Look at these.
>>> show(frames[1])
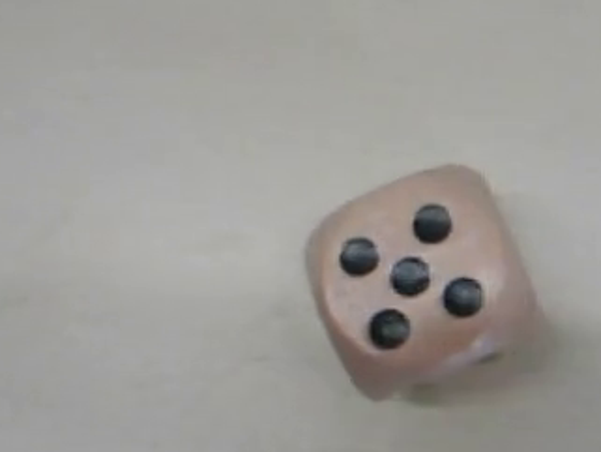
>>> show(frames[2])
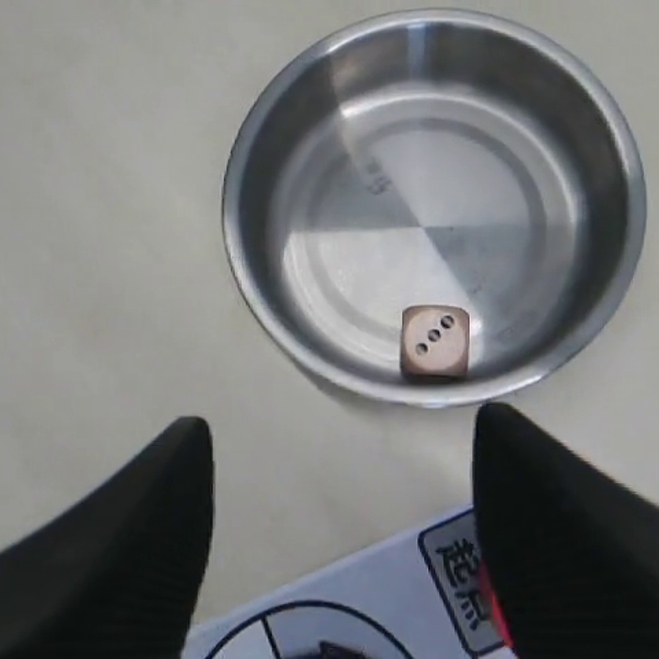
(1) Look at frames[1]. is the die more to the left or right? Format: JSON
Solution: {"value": "right"}
